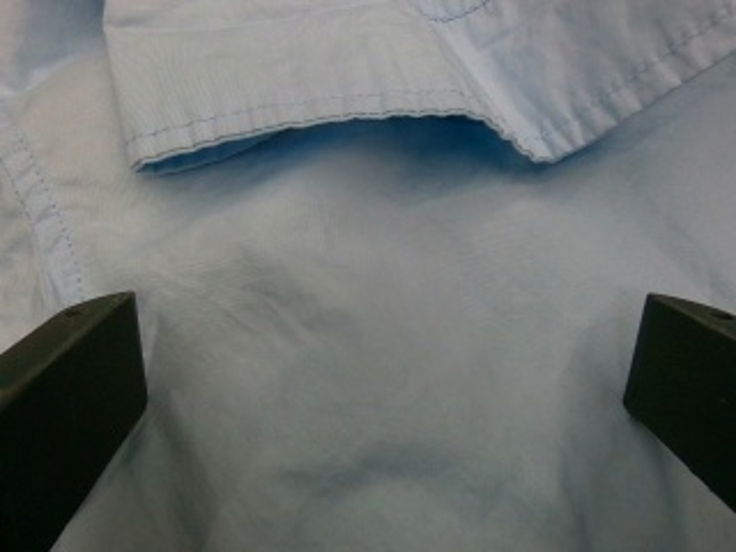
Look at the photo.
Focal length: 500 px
When you look at this photo, can you tell me which of the two, the surface at (700, 422) or the surface at (323, 102), is positioned farther away from the camera that took it?
Answer: The surface at (323, 102)
When you look at this photo, can you tell me which of the two, the surface at (233, 217) or the surface at (111, 479), is positioned farther away from the camera that took it?
Answer: The surface at (233, 217)
When you look at this photo, can you tell me which of the two, the surface at (21, 97) or the surface at (166, 385), is positioned farther away from the camera that took it?
Answer: The surface at (21, 97)
What distance is there between the surface at (111, 479) and the surface at (166, 385)?
Answer: 1.7 centimetres
Tell me the distance from the viewpoint to the surface at (504, 215).
Answer: 11.6 centimetres
